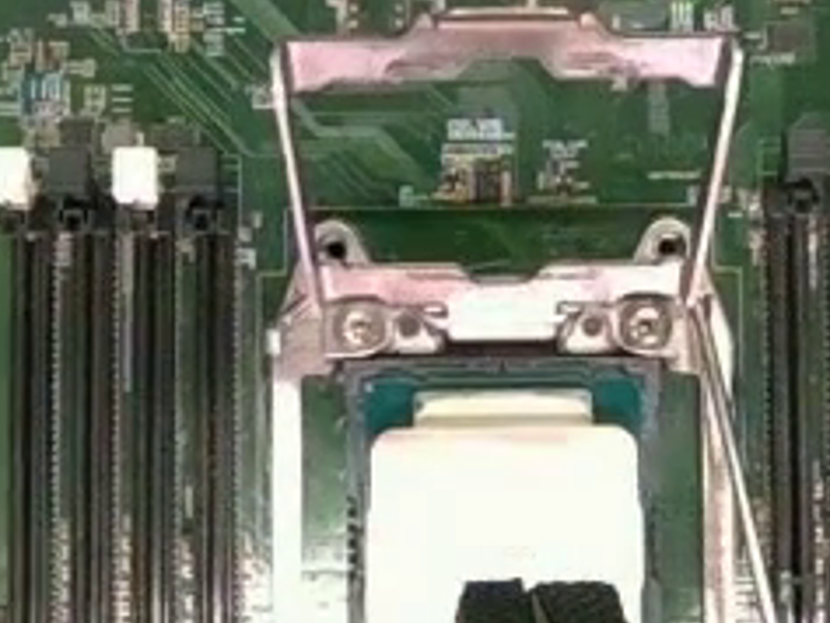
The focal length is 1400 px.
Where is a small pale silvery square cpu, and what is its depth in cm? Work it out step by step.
Position in the image: (492, 526)
Endpoints: (362, 549), (646, 549)
Size in pixels = 646 - 362 = 284 px
Actual size: about 4.5 cm
Depth = focal length * actual size / size in pixels = 1400 * 4.5 / 284 = 22.2 cm
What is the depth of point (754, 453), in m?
0.228
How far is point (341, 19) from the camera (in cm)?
23.4
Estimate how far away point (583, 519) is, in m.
0.221
